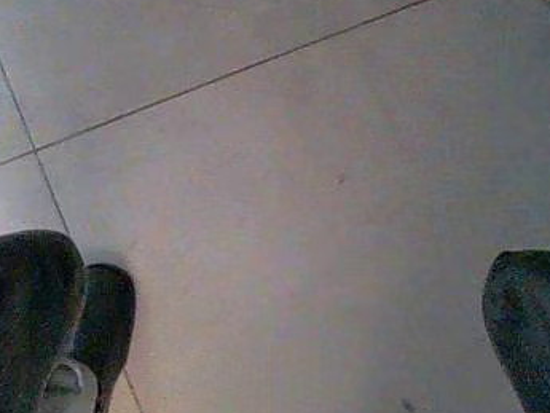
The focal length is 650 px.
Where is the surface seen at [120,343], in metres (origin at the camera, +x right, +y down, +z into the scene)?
(-0.139, 0.123, 0.571)

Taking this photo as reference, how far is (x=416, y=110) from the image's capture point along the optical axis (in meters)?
0.655

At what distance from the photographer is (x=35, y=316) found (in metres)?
0.082

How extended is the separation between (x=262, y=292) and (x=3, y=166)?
278mm

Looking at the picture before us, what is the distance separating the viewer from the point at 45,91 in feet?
2.000

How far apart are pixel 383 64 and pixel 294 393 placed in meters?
0.340

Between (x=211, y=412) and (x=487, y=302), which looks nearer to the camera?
(x=487, y=302)

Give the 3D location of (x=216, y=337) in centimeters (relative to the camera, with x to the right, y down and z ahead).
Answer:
(-5.9, 12.9, 63.4)

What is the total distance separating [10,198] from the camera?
60.6 centimetres

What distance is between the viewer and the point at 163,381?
0.629 m

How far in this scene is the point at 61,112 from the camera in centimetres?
61.2

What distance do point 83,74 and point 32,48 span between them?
0.054 metres

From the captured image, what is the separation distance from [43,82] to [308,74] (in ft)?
0.842

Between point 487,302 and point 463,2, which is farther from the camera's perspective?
point 463,2

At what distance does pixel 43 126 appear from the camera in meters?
0.610

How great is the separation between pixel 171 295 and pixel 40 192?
0.527 feet

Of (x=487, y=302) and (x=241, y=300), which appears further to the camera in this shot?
(x=241, y=300)

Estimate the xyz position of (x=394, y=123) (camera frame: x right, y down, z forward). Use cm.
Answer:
(11.8, -8.3, 65.3)

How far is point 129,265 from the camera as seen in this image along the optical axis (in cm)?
62.2

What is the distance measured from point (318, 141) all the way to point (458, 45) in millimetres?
173

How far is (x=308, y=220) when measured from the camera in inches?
25.37
